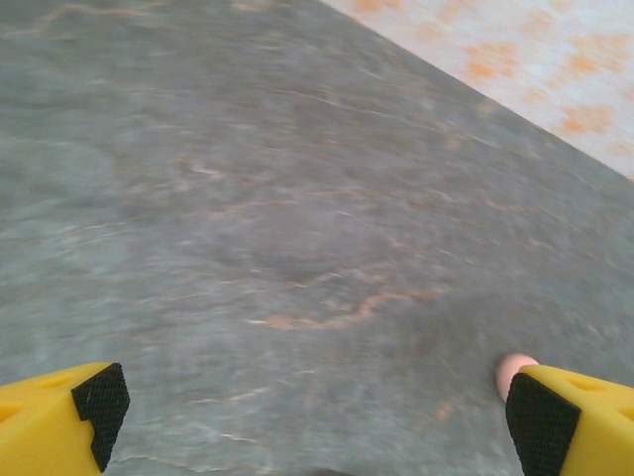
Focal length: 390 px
The distance between the lens and point (52,412) is 0.069 metres.
From the look of it, point (159,226) is 0.281 metres from the camera.
Of point (51,289) and point (503,328), the one nearer the lens is point (51,289).
The distance between the lens and point (533,276) is 0.408 metres.
